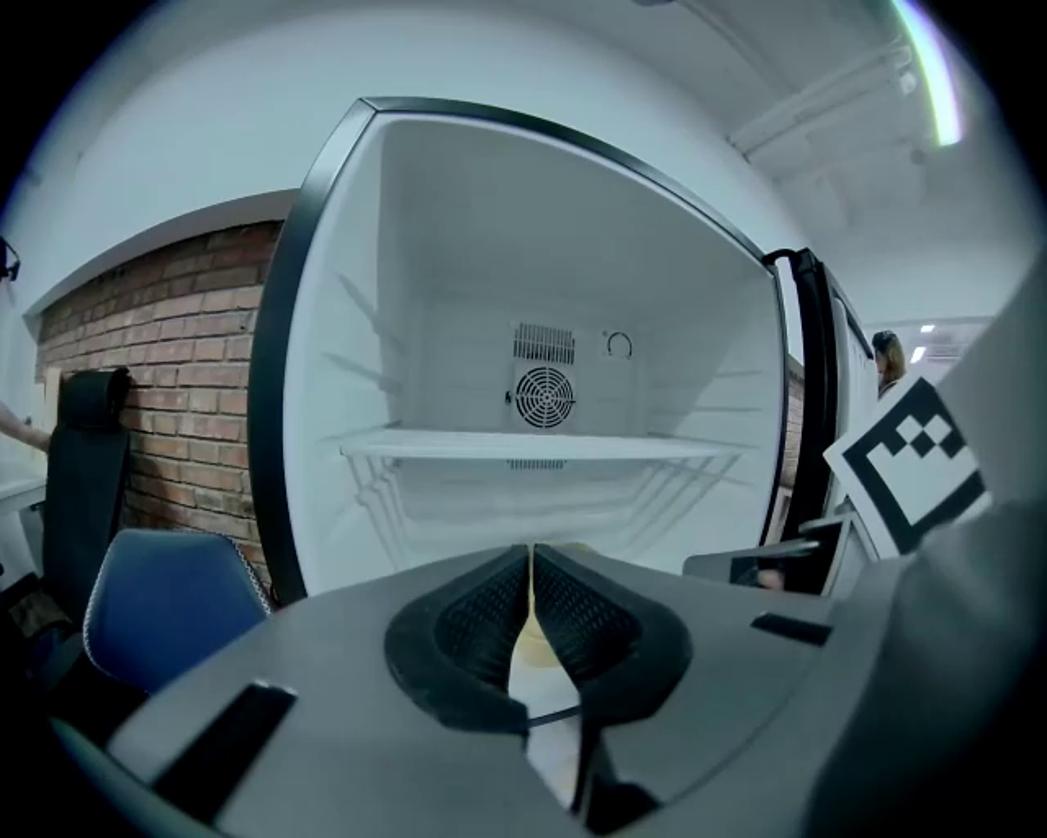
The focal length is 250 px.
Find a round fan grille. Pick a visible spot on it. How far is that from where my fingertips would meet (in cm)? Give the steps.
Where the fingertips would meet: at (543, 535), depth ≈ 11.0 cm
Round fan grille: at (540, 395), depth ≈ 32.8 cm
Forward = object depth - fingertip depth = 32.8 - 11.0 = 21.8 cm
Right of the fingertips ≈ 1.1 cm
Down from the fingertips ≈ -8.8 cm
Distance = √(forward² + right² + down²) = √(21.8² + 1.1² + (-8.8)²) = 23.5 cm
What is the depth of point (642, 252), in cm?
20.0
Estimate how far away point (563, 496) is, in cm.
36.1
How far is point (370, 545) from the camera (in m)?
0.160
